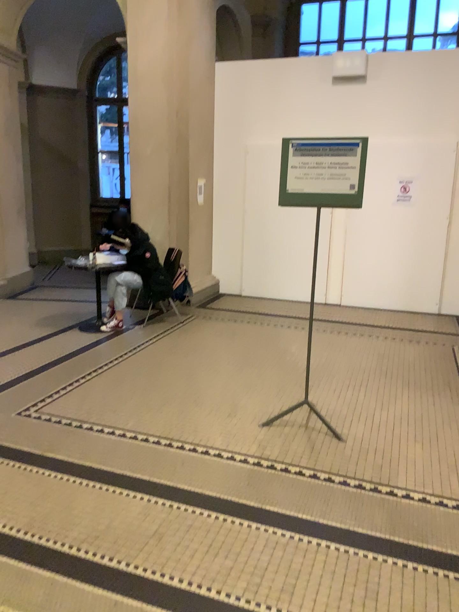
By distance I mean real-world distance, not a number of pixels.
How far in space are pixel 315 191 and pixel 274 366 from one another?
190 centimetres

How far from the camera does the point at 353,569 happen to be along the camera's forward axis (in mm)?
2074

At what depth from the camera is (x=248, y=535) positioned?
226 centimetres

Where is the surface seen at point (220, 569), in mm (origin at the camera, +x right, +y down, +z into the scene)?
(-35, 1102, 2074)

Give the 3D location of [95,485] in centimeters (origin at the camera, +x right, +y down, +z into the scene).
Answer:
(-68, 95, 260)

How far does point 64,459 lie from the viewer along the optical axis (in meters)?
2.84

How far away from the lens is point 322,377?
13.8ft

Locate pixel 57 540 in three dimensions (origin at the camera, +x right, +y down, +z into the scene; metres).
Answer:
(-0.74, 1.04, 2.20)

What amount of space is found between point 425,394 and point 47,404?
2790 millimetres

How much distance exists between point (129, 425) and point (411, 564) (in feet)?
6.03

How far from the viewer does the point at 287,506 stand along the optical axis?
2488 mm

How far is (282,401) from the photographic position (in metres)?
3.72

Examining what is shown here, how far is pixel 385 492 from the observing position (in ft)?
8.64

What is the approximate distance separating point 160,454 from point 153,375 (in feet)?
4.25

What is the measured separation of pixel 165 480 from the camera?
2662mm

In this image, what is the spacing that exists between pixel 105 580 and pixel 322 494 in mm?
1137

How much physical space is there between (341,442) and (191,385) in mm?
1329

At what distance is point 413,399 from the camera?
3.79 metres
